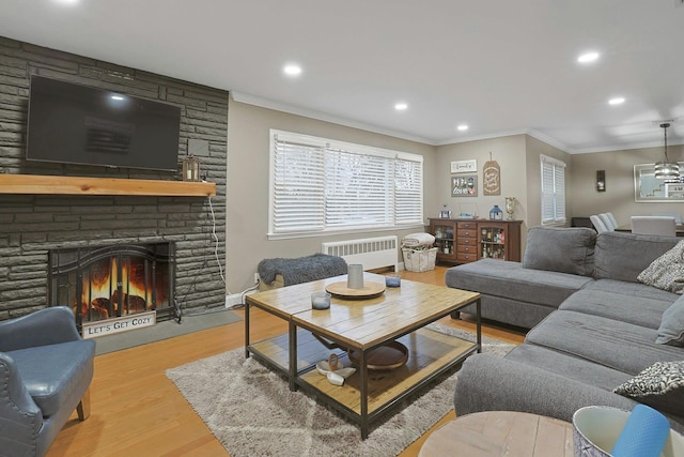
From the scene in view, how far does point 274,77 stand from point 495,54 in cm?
215

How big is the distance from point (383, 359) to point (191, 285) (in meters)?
2.41

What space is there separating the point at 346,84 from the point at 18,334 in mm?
3410

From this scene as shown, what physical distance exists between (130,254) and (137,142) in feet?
3.54

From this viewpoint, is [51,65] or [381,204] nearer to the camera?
[51,65]

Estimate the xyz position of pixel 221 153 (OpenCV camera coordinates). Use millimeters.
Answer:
(-1377, -857, 3859)

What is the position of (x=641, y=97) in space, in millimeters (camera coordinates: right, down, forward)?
(3818, -1661, 4293)

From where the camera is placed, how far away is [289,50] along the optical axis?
2.96 meters

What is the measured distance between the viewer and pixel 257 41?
2.78 meters

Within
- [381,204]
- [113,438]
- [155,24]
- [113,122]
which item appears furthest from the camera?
[381,204]

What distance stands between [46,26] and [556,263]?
15.6 feet

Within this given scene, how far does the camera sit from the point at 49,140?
2.78m

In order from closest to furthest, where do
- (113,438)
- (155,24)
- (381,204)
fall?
(113,438) < (155,24) < (381,204)

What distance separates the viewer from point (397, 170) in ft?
20.1

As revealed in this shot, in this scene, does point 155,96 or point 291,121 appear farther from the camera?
point 291,121

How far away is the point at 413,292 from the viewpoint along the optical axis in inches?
102

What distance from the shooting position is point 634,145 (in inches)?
291

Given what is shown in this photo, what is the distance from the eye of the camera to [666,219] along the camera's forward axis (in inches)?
180

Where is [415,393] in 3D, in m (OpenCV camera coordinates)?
(0.44, 1.00, 2.04)

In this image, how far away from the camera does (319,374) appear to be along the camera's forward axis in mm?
2105

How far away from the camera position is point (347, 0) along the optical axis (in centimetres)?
226

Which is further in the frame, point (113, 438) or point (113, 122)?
point (113, 122)

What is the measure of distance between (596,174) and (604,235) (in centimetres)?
613
